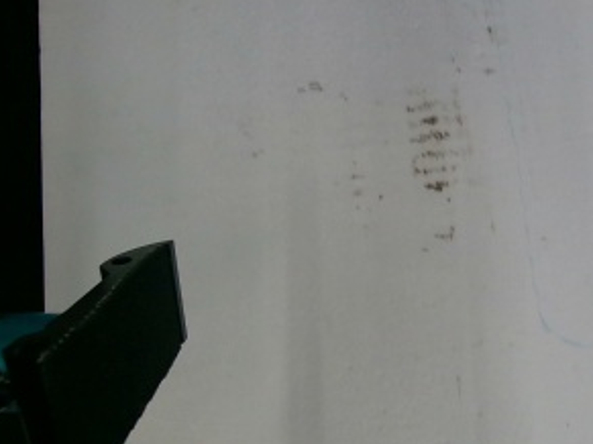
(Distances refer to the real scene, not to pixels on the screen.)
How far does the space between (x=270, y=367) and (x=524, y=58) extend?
0.279 metres

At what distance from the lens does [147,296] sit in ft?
0.289

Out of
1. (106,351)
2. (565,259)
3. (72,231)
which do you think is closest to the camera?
(106,351)

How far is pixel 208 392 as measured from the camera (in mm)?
261

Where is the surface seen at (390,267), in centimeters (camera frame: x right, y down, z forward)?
(6.0, 2.9, 27.9)

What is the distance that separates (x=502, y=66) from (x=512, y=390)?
0.738 feet

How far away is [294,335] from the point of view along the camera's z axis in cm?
26.9

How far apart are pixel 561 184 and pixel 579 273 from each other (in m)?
0.065

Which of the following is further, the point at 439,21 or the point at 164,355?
the point at 439,21

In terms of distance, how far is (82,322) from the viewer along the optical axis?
6.9 cm

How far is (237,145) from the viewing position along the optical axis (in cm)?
28.2

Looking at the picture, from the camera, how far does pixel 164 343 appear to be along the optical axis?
94 millimetres

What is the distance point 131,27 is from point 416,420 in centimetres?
30.2

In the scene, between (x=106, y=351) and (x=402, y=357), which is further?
(x=402, y=357)

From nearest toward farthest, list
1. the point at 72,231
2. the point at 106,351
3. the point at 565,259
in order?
the point at 106,351 → the point at 72,231 → the point at 565,259

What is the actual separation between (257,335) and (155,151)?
126 mm

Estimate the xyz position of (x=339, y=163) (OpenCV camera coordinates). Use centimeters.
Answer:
(2.8, -3.7, 28.5)

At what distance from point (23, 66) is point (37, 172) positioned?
0.068 meters

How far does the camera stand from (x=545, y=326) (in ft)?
0.925

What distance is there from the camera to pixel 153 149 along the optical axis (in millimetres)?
278

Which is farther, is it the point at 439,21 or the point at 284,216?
the point at 439,21

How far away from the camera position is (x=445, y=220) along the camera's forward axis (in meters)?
0.286

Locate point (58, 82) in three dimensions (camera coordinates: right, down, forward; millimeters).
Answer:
(-140, -83, 278)
